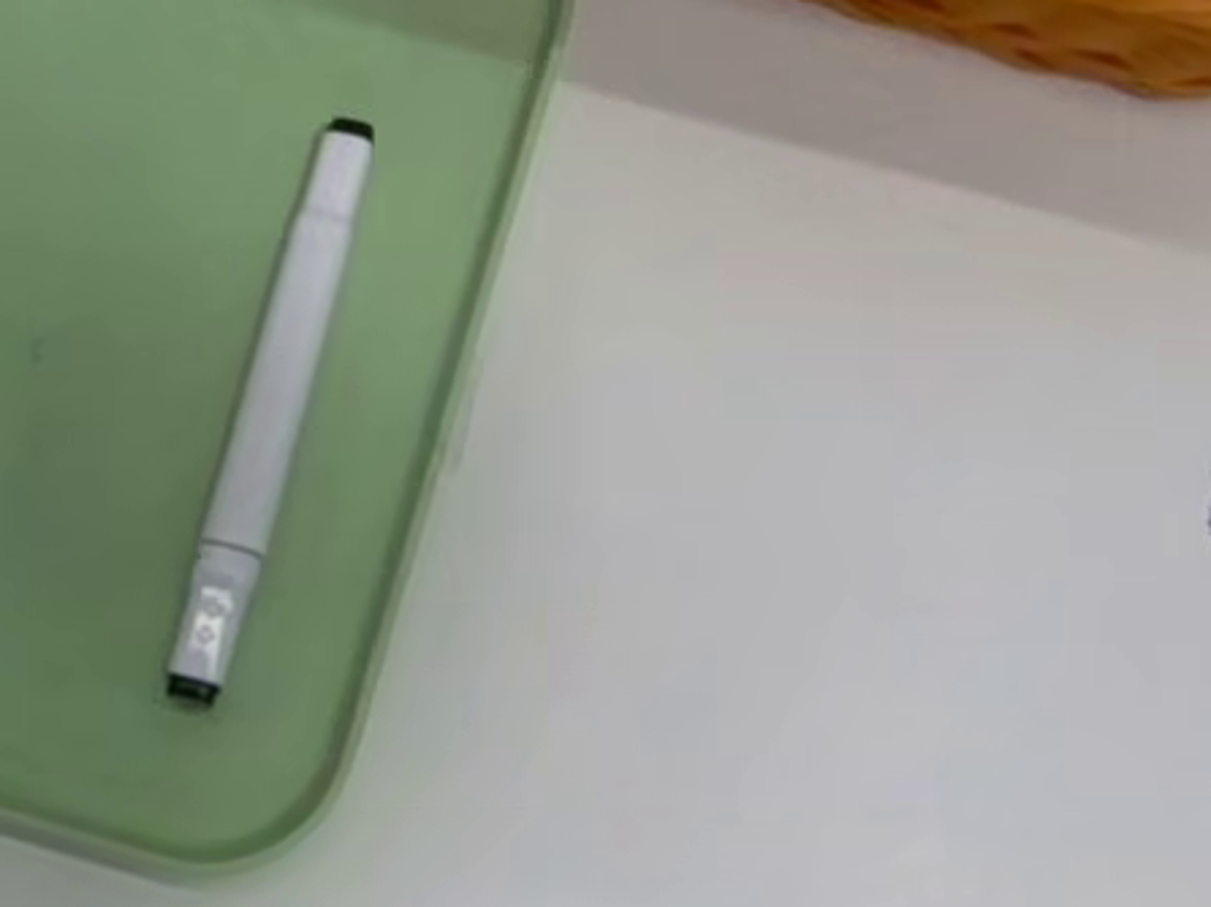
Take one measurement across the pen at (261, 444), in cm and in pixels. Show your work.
Actual size: about 15.2 cm
Endpoints: (189, 702), (352, 122)
Size in pixels = sqrt((352 - 189)^2 + (702 - 122)^2) = 602 px
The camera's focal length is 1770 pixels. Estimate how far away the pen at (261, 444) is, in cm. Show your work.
Depth = focal length * actual size / size in pixels = 1770 * 15.2 / 602 = 44.7 cm
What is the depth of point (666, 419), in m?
0.445
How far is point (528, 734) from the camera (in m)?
0.424
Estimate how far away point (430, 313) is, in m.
0.450
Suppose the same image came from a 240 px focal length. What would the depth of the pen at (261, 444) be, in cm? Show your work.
Depth = focal length * actual size / size in pixels = 240 * 15.2 / 602 = 6.1 cm
